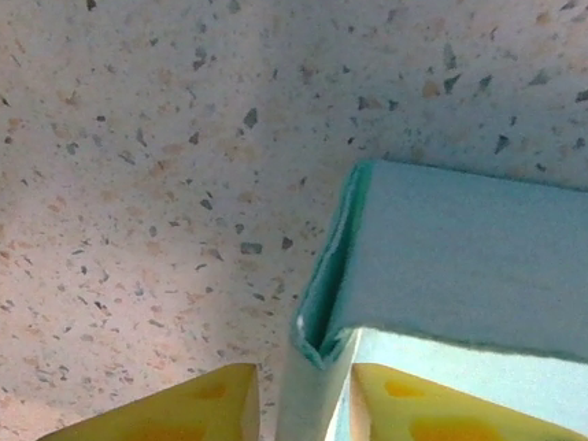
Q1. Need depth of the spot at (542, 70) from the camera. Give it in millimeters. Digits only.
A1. 77

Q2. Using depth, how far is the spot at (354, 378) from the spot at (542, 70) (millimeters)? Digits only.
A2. 55

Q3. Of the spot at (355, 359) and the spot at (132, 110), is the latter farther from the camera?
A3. No

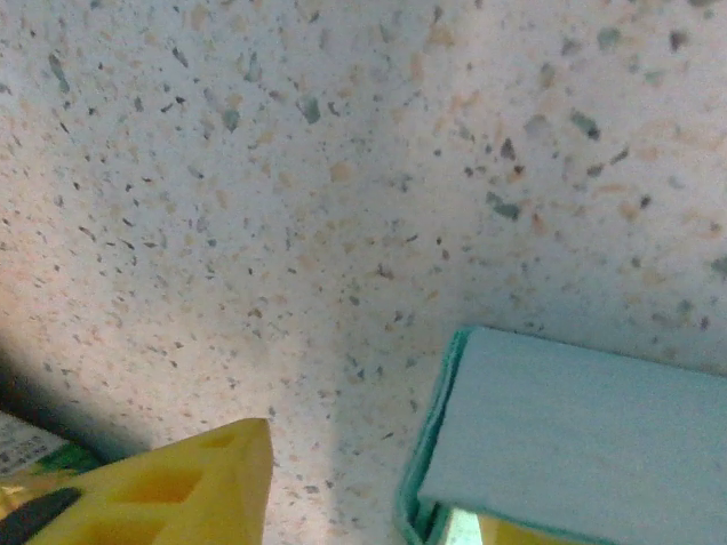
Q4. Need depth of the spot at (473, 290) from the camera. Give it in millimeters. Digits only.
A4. 80

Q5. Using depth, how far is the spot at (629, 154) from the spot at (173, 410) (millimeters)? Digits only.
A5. 135

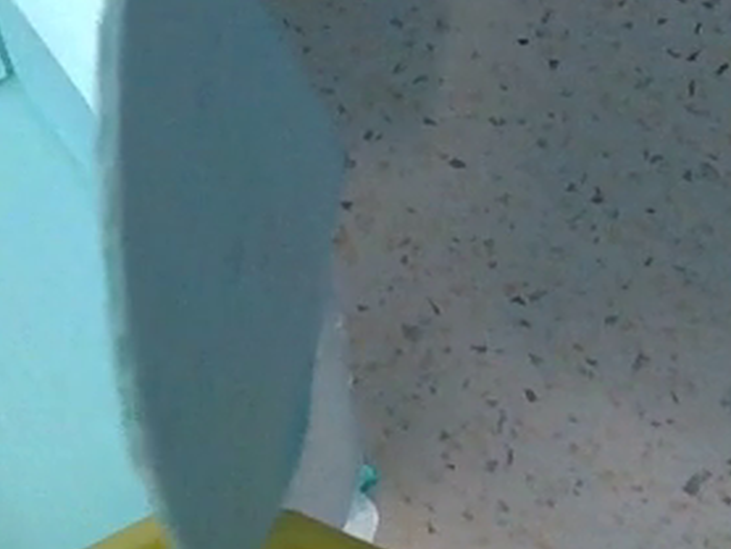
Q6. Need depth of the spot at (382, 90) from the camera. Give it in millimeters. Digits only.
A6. 241

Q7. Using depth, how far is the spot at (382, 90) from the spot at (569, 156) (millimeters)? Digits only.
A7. 44

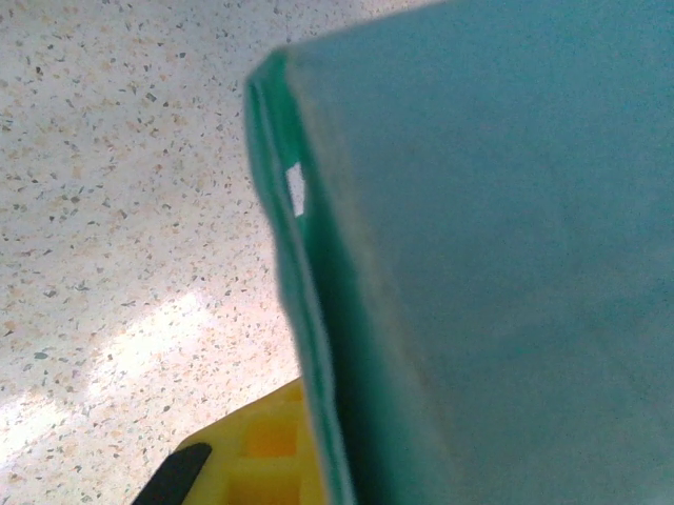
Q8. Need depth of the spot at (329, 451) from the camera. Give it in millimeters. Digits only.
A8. 62

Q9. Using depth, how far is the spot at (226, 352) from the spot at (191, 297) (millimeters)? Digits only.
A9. 47

